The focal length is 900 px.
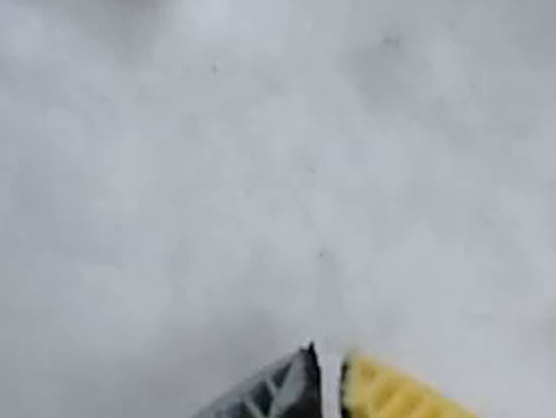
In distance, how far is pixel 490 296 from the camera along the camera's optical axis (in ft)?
0.472

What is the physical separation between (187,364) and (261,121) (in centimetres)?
4.3

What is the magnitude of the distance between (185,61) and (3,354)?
0.060 meters

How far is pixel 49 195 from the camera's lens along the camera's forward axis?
0.542ft

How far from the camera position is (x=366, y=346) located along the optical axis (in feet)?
0.484

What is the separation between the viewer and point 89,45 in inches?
6.59

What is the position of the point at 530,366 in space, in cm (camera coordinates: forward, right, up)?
(14.1, 4.0, -2.5)

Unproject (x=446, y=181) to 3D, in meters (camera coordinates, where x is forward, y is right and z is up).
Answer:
(0.148, 0.028, 0.005)

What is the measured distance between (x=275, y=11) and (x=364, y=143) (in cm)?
2.9

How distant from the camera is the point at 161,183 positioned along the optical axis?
160 millimetres

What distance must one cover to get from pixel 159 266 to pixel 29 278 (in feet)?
0.077

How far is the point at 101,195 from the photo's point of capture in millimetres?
163

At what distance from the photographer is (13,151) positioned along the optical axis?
168mm

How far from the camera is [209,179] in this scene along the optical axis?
0.520ft

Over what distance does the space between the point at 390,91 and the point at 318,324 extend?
0.135 ft

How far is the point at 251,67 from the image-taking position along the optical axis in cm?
16.0

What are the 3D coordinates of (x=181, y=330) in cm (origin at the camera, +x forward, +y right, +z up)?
(15.6, -1.6, -2.1)

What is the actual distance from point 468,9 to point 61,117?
0.244 feet
